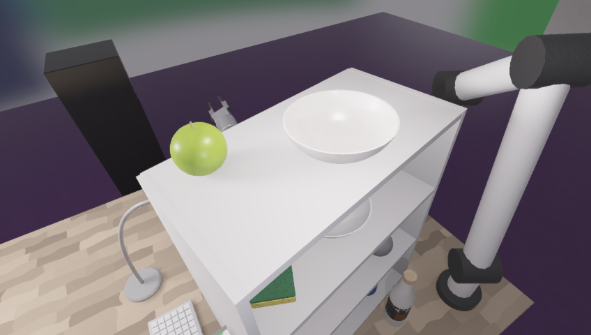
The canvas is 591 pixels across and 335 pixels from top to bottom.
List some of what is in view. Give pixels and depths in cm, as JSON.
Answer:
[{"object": "bowl", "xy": [341, 125], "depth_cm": 52.0}, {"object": "bottle", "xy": [401, 299], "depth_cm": 74.9}]

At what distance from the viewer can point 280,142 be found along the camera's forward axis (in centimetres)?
50.3

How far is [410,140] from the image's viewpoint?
0.489 m

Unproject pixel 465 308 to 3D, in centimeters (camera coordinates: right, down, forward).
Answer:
(48.1, 39.8, 85.0)

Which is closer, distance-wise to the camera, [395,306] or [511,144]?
[511,144]

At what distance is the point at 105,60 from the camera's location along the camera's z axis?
155.0 cm

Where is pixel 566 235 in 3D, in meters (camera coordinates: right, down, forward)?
(1.835, 0.461, 2.040)

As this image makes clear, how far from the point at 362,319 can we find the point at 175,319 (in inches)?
21.17

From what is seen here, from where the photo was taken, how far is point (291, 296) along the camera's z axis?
19.16 inches

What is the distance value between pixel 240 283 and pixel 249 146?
9.34 inches

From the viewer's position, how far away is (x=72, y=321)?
2.967 feet

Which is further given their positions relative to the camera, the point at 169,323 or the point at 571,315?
the point at 571,315

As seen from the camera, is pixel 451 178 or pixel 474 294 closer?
pixel 474 294

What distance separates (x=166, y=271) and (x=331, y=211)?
83.7 cm

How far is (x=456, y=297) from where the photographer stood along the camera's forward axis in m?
0.860

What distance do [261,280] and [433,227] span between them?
929mm

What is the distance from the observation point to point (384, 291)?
2.970 feet

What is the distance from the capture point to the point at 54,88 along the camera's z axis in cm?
150.4
